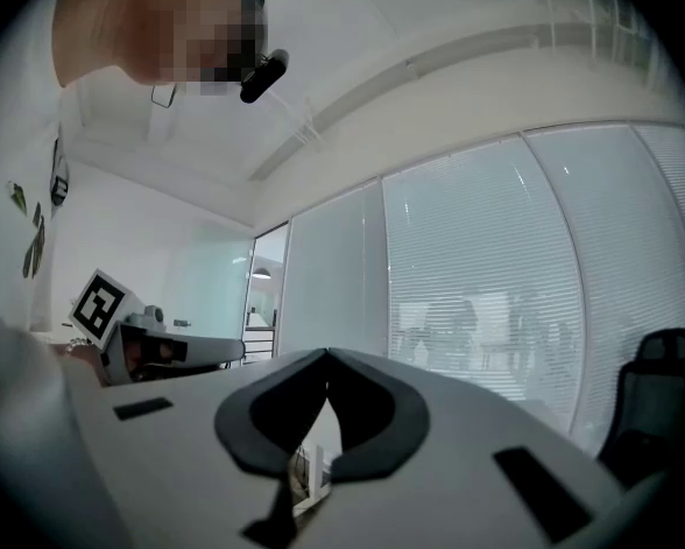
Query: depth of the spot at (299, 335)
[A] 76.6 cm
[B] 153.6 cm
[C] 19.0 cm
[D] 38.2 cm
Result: B
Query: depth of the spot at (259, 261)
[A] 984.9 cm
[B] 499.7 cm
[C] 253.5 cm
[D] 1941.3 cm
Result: C
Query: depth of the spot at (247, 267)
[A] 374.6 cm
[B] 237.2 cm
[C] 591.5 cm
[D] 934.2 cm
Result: B
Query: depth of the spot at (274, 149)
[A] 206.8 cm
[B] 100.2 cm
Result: A
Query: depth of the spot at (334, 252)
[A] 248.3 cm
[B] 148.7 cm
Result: B
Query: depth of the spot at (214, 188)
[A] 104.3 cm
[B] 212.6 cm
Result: B
